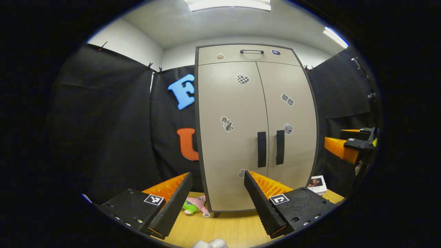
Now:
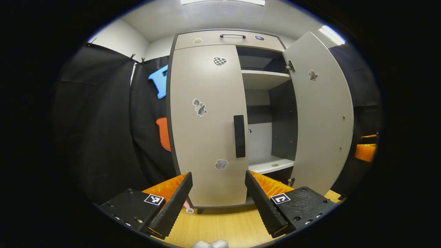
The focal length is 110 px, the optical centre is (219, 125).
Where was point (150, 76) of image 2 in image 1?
[170, 86]
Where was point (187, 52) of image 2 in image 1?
[211, 69]
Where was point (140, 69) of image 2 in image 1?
[158, 79]
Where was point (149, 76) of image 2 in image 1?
[168, 87]
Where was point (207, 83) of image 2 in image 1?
[230, 101]
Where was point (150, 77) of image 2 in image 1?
[169, 87]
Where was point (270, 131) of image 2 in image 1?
hidden
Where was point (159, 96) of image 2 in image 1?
[179, 107]
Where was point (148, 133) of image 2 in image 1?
[169, 139]
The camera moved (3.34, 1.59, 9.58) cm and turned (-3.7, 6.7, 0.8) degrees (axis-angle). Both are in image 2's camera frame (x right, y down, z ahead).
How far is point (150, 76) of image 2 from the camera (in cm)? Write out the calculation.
Match in image 1: (170, 86)
Lens distortion: too large to triangulate
Depth ≈ 78.7 cm
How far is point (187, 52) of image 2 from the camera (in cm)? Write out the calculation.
Match in image 1: (211, 69)
Lens distortion: too large to triangulate
Depth ≈ 33.2 cm
